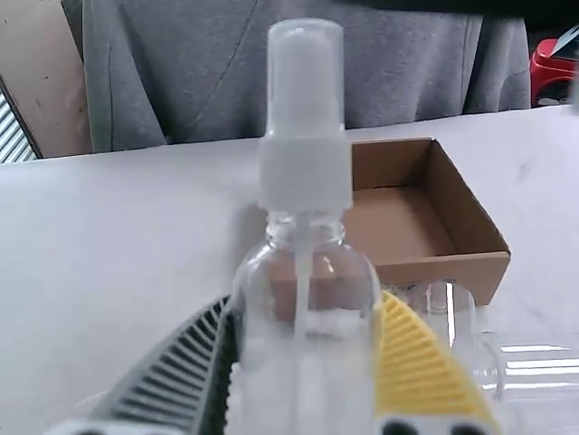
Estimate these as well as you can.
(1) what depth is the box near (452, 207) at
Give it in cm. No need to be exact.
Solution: around 40 cm
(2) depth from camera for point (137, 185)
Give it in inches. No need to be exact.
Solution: around 19 in
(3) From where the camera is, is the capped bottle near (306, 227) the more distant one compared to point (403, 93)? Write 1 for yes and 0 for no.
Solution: 0
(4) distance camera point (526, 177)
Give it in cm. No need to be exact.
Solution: around 47 cm
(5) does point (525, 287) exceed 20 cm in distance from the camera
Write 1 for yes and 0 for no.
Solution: 1
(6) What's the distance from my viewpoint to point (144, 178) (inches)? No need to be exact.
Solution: around 19 in
